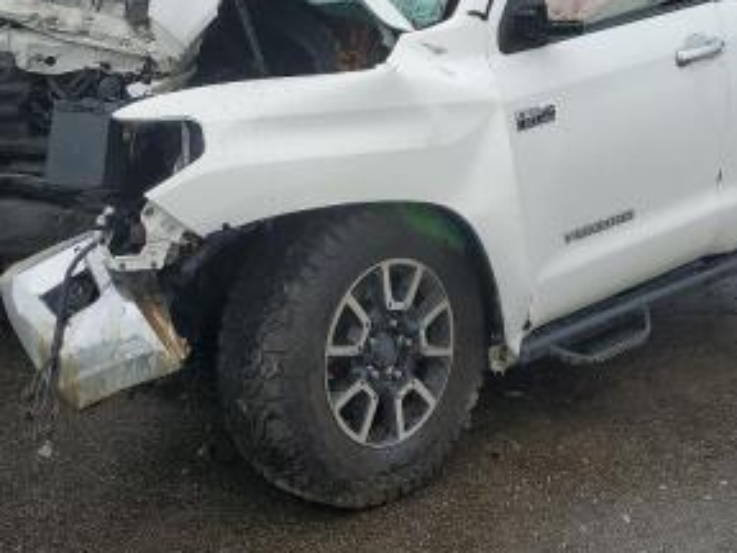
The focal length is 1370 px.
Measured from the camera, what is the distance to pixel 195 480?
4142mm

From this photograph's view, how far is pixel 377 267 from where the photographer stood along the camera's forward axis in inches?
145

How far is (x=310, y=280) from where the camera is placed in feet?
11.7

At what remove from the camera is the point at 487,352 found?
408 cm

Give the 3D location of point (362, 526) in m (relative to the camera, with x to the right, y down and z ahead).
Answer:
(-0.02, 0.69, 3.87)

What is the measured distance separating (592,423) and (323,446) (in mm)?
1282

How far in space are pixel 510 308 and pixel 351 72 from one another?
2.84 feet

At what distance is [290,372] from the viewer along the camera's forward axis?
355cm

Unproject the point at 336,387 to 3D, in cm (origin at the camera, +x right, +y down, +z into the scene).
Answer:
(-9, 30, 374)

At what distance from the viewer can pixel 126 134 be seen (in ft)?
11.5

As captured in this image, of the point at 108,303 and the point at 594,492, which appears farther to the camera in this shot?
the point at 594,492

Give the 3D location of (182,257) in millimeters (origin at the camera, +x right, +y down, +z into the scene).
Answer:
(-479, -51, 3527)

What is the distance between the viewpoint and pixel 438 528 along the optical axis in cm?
387

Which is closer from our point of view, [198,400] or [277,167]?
[277,167]

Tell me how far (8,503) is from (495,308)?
151 cm

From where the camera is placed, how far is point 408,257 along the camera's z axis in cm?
373

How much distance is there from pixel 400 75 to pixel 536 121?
18.8 inches

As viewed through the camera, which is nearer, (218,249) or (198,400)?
(218,249)

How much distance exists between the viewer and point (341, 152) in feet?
11.6

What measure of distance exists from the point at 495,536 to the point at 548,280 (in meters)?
0.76

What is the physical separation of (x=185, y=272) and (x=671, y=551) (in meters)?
1.52
